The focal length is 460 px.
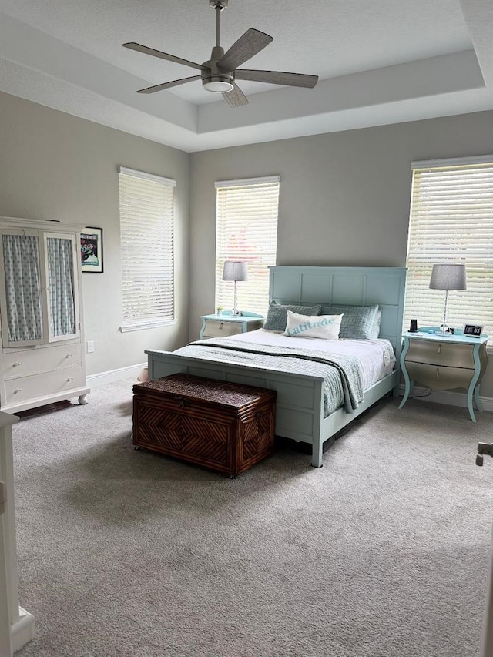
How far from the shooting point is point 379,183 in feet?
16.0

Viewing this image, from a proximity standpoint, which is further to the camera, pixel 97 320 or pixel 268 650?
pixel 97 320

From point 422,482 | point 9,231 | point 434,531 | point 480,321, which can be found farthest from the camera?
point 480,321

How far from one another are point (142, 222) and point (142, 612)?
14.9ft

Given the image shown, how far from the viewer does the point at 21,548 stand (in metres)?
2.21

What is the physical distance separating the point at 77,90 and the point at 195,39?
3.59ft

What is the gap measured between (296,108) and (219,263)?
2.22 m

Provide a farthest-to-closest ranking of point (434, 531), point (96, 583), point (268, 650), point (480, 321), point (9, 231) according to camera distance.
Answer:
1. point (480, 321)
2. point (9, 231)
3. point (434, 531)
4. point (96, 583)
5. point (268, 650)

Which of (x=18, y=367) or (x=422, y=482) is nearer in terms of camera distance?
(x=422, y=482)

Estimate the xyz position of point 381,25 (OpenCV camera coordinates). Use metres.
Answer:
(1.00, -2.23, 3.40)

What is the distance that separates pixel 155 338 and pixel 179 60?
368 cm

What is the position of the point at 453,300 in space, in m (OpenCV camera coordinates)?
(2.07, -0.29, 4.61)

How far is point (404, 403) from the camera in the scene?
14.8ft

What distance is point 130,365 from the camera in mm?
5570

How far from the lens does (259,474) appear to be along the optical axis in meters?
3.01

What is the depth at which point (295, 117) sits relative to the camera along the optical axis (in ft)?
15.1

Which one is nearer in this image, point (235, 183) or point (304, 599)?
point (304, 599)

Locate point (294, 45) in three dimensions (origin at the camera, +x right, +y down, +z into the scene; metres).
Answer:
(0.39, -2.30, 3.75)

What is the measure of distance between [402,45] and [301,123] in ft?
4.23

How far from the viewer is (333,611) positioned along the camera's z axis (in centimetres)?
183

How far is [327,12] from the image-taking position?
3246 mm

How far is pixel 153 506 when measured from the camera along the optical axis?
8.49 feet

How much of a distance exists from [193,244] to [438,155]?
3.21m
